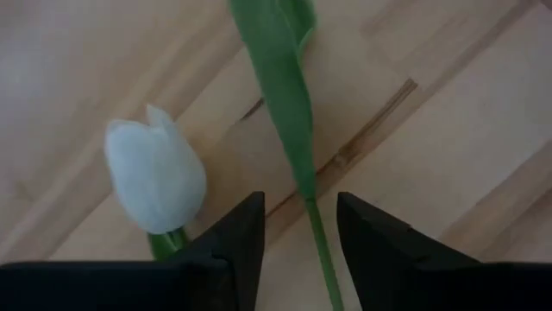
distance camera the thin green stem at (321, 250)
[a] 0.12 m
[b] 0.20 m
-> [a] 0.12 m
the point at (397, 241) vs the point at (237, 49), which is further away
[a] the point at (237, 49)
[b] the point at (397, 241)
-> [a] the point at (237, 49)
I want to know how far the point at (213, 140) is from the camera.
[a] 0.12 m
[b] 0.17 m
[c] 0.09 m
-> [a] 0.12 m
distance from camera to the point at (504, 113)?
[a] 0.11 m
[b] 0.20 m
-> [a] 0.11 m
Does the gap between the lens and the point at (289, 171) exceed 0.093 m?
[a] Yes
[b] No
-> [a] Yes
